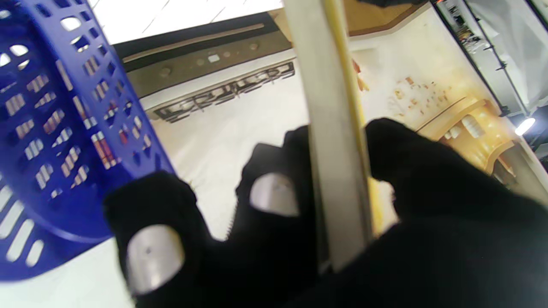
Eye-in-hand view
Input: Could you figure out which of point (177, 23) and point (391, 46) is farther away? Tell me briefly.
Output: Of point (177, 23) and point (391, 46), the more remote from the camera is point (391, 46).
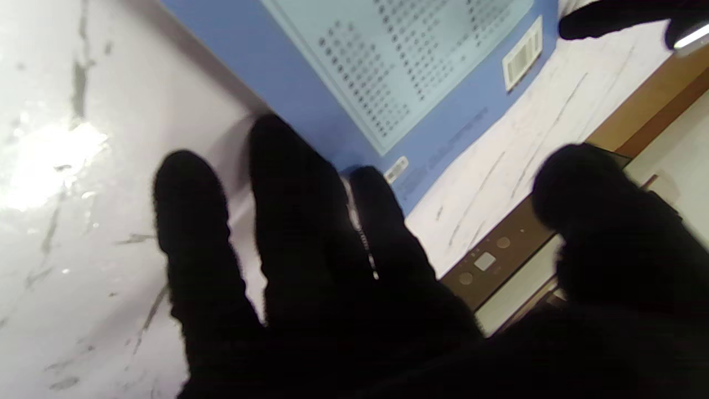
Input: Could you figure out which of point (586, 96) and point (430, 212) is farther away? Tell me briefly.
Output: Of point (586, 96) and point (430, 212), the more remote from the camera is point (586, 96).
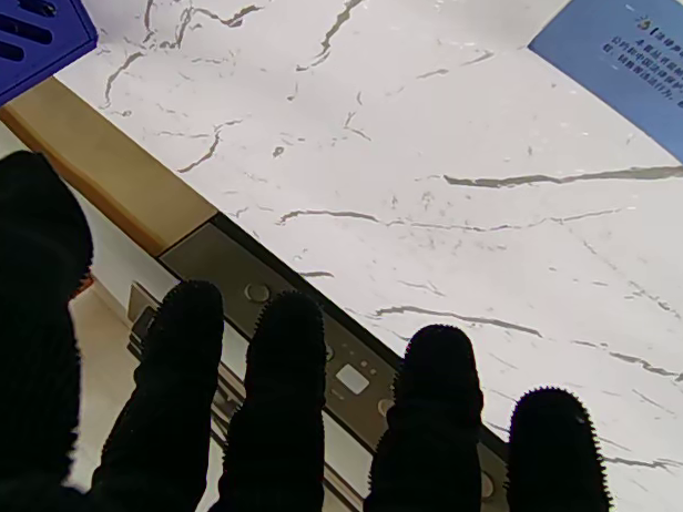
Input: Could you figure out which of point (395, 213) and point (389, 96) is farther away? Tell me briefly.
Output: Of point (395, 213) and point (389, 96), the more remote from the camera is point (395, 213).
